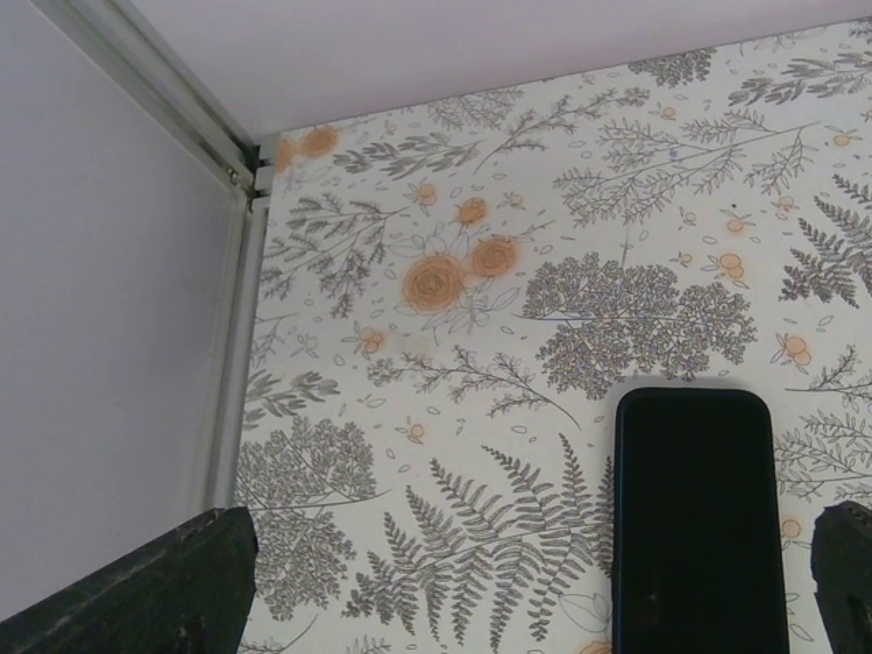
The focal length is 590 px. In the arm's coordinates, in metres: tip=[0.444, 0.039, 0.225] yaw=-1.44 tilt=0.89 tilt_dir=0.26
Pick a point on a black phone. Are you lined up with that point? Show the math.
Black phone: at (699, 600)
Where the gripper would land if lowered vertically: (605, 581)
Gap right in the image ~ 0.042 m
Gap up in the image ~ -0.010 m
Image right, in the arm's axes = (cos(yaw), sin(yaw)) = (cos(-1.44), sin(-1.44)) = (0.130, -0.991)
Image up, in the arm's axes = (-sin(yaw), cos(yaw)) = (0.991, 0.130)
Move = gap right * image right + gap up * image up = 0.042 * (0.130, -0.991) + (-0.010) * (0.991, 0.130) = (-0.004, -0.043) m
Goal = tip + move = (0.444, 0.039) + (-0.004, -0.043) = (0.440, -0.004) m
Distance to move = sqrt((-0.004)**2 + (-0.043)**2) = 0.043 m
Lined up (within 0.02 m)? 0.043 >= 0.02, so no
